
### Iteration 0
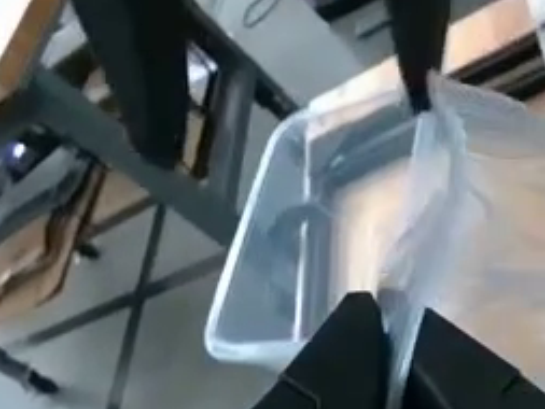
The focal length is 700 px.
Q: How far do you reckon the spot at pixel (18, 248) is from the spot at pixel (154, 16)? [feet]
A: ~7.8 feet
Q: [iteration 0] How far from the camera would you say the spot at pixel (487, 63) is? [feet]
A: ~2.4 feet

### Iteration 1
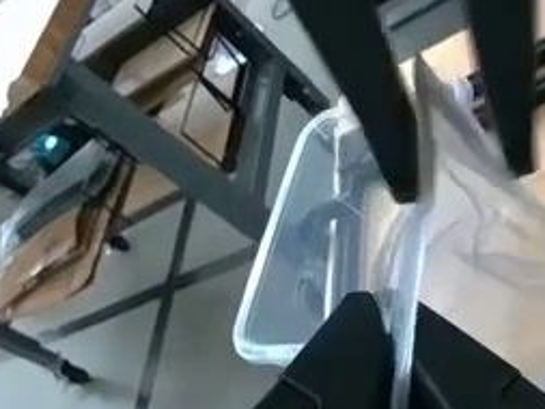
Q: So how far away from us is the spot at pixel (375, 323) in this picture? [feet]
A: ~0.3 feet
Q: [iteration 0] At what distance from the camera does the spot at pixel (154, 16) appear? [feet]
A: ~0.4 feet

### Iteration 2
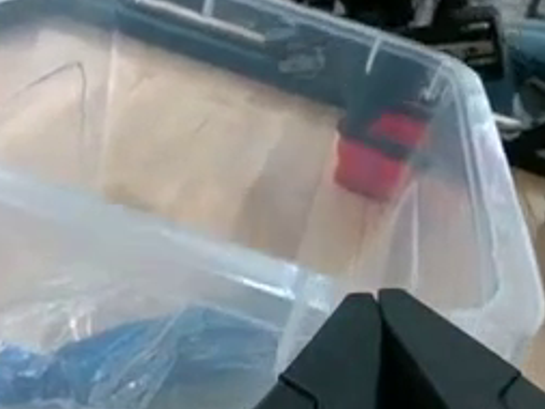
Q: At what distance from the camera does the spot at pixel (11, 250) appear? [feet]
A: ~0.5 feet
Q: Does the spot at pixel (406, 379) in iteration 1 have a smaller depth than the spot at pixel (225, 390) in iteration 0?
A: yes
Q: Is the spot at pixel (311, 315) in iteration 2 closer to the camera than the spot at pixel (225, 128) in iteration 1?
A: yes
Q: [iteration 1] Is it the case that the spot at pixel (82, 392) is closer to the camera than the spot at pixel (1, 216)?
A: yes
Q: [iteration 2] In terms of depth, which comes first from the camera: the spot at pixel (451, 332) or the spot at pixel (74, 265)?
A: the spot at pixel (451, 332)
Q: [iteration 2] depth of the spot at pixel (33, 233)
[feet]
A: ~0.5 feet
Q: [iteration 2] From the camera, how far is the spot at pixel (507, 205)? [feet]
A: ~0.6 feet
